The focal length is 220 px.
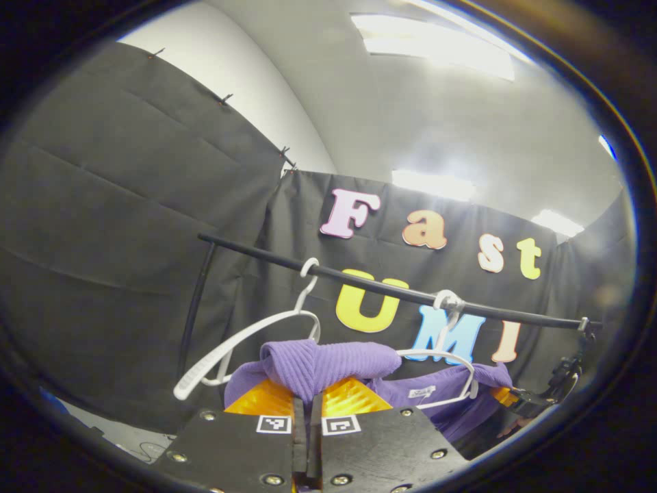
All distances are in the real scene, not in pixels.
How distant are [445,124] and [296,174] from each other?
6.187 feet

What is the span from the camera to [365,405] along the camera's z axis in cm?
7.8

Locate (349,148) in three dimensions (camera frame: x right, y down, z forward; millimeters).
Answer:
(335, -1593, 2828)

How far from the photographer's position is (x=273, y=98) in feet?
4.673

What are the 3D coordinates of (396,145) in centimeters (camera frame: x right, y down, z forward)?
(93.3, -149.5, 248.6)

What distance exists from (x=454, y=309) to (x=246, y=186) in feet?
3.789

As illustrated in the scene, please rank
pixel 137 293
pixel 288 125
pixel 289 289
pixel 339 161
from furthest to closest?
pixel 339 161
pixel 288 125
pixel 289 289
pixel 137 293

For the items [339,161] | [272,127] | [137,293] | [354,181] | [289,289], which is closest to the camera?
[137,293]

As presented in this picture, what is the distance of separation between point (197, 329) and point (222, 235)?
0.529 metres

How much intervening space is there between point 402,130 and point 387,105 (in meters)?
0.445

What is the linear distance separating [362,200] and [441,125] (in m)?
1.774

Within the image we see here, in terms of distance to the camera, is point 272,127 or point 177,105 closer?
point 177,105

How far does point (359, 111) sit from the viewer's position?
2030 millimetres

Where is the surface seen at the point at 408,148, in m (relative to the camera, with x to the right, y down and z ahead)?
(1.096, -1.456, 2.464)

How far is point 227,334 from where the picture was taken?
2.932ft

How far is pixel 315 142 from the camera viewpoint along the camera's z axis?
246.5 centimetres

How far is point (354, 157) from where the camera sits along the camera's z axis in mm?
3037

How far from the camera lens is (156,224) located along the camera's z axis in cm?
63.3

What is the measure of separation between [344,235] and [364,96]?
73.04 inches

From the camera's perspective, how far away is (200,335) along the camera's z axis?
793 mm

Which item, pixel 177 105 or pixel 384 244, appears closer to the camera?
pixel 177 105

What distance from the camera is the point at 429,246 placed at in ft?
3.395

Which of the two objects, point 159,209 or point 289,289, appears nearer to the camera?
point 159,209
